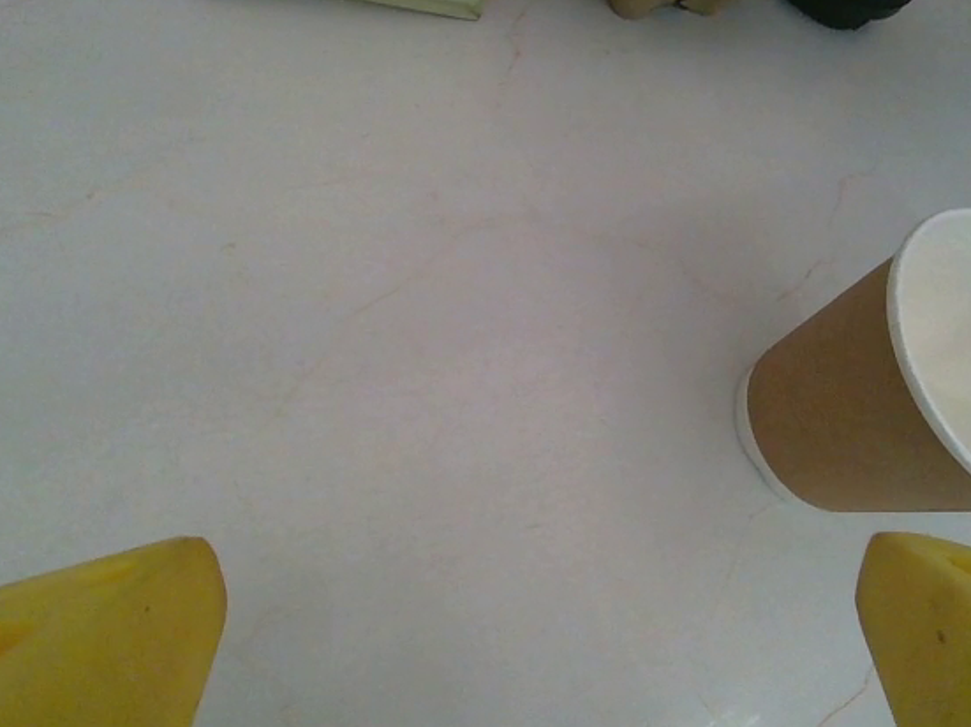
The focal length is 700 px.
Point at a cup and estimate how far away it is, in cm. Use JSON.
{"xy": [947, 381], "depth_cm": 24.1}
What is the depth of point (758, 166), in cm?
31.0
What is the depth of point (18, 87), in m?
0.21
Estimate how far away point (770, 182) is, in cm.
30.8
